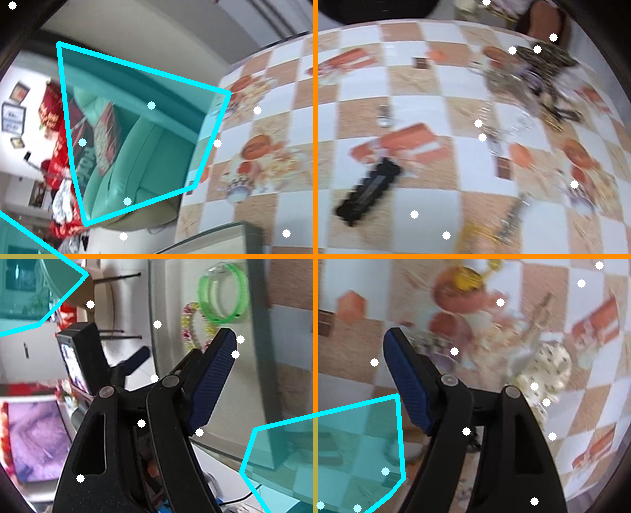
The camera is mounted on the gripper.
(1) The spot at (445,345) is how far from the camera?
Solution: About 18.8 cm.
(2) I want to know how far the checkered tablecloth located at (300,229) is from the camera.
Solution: Roughly 26.1 cm from the viewpoint.
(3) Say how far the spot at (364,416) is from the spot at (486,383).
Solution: It comes to 12.6 cm.
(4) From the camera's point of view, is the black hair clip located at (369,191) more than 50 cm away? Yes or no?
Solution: No
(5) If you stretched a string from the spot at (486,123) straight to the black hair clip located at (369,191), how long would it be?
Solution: Close to 16.7 cm.
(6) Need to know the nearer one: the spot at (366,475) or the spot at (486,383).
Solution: The nearer one is the spot at (486,383).
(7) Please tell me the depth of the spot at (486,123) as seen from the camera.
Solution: Roughly 17.7 cm from the viewpoint.
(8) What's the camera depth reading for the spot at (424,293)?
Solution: The depth is 20.2 cm.
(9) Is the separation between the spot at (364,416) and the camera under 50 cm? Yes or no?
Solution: Yes
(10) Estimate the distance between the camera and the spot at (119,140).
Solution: Approximately 82.1 cm.
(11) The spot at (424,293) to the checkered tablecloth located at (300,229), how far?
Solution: Best guess: 14.3 cm.
